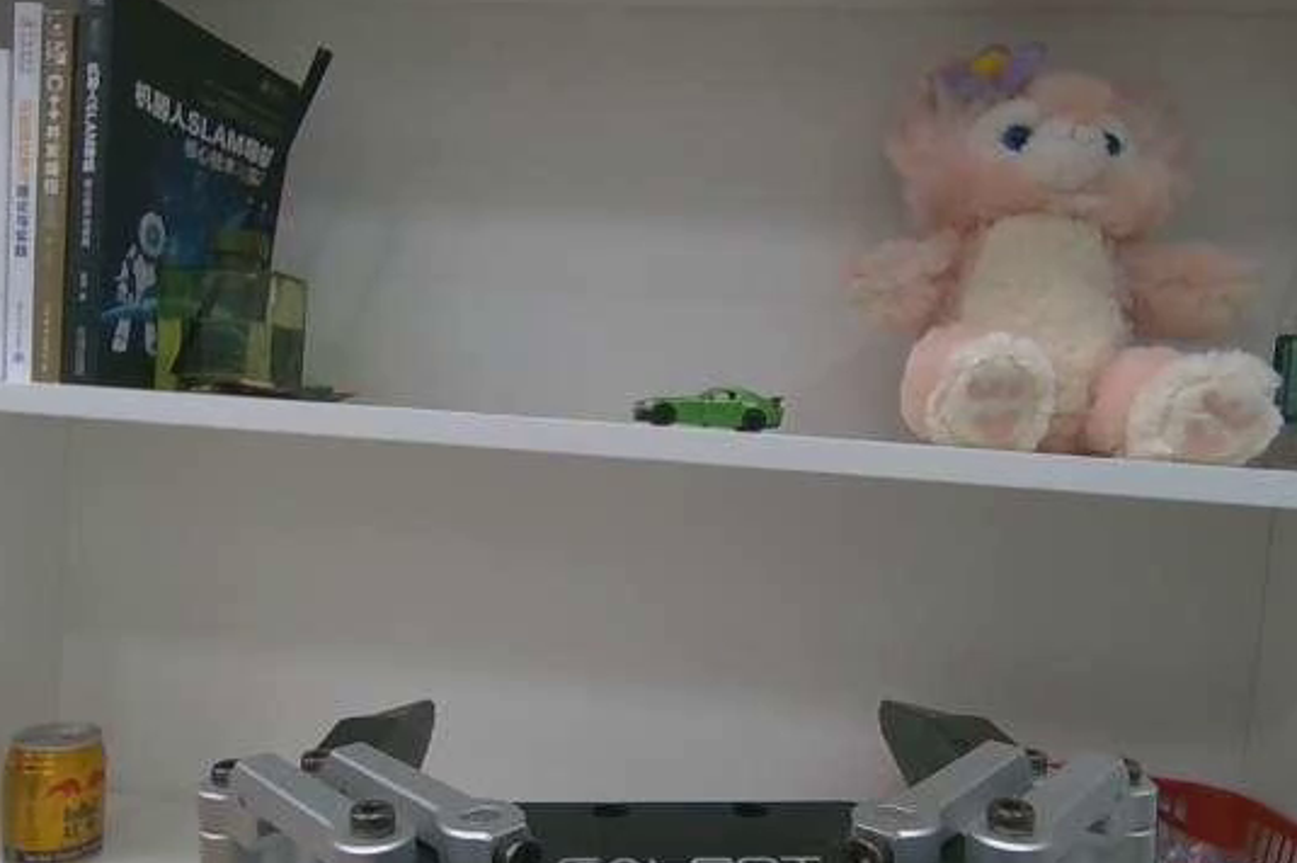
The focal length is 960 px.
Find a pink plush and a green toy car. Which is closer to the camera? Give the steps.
Pink plush: at (1055, 270), depth ≈ 57.1 cm
Green toy car: at (709, 408), depth ≈ 51.9 cm
Depths: 51.9 < 57.1
Closer to the camera: green toy car
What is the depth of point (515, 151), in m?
0.744
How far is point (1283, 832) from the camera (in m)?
0.633
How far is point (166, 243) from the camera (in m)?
0.656
